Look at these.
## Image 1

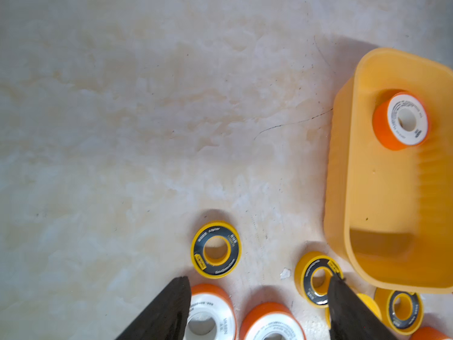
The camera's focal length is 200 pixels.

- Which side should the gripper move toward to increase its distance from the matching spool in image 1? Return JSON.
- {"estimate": "left"}
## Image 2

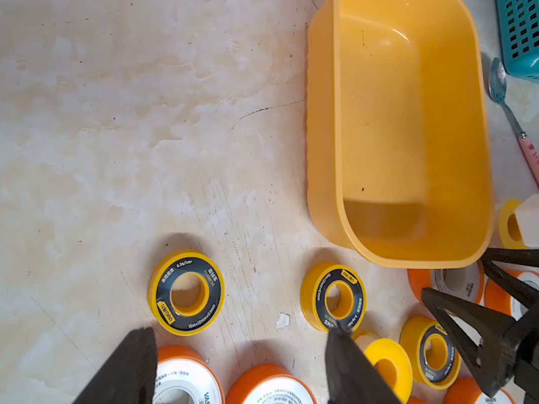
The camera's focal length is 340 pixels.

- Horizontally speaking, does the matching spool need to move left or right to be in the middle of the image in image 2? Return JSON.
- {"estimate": "left"}
